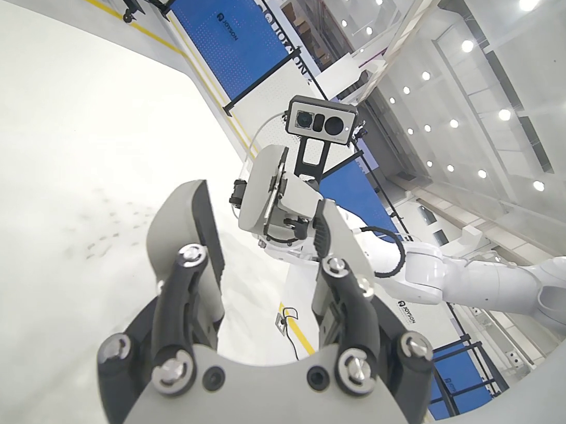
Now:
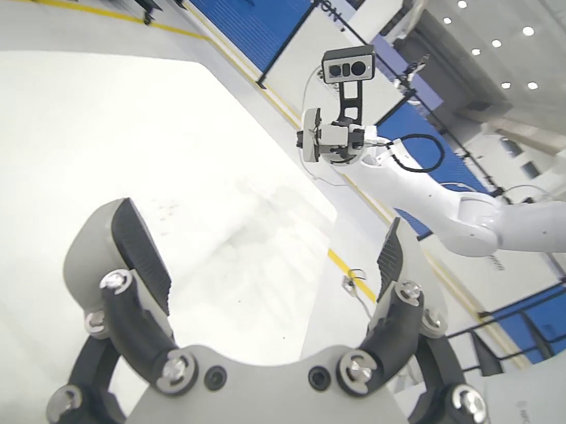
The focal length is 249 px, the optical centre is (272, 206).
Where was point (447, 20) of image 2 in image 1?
[392, 100]
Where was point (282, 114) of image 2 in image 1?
[241, 142]
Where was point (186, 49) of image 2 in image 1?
[160, 57]
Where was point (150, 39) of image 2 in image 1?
[126, 37]
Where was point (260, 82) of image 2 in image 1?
[227, 109]
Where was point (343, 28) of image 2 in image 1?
[310, 83]
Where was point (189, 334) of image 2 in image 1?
hidden
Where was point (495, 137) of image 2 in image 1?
[416, 204]
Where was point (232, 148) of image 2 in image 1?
[210, 166]
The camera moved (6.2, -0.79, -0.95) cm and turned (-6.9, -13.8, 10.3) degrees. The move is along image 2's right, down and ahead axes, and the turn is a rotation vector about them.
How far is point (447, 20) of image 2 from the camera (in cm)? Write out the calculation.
In image 1: (392, 100)
Lens distortion: too large to triangulate
Depth ≈ 441.1 cm
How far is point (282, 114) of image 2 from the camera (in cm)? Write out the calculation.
In image 1: (241, 142)
Lens distortion: small
Corrected for the turn = (241, 142) rotated by (6.9, 13.8, -10.3) degrees = (287, 111)
Shift in x = 287 - 282 = 5 px, too small to triangulate
Depth ≈ 318.3 cm
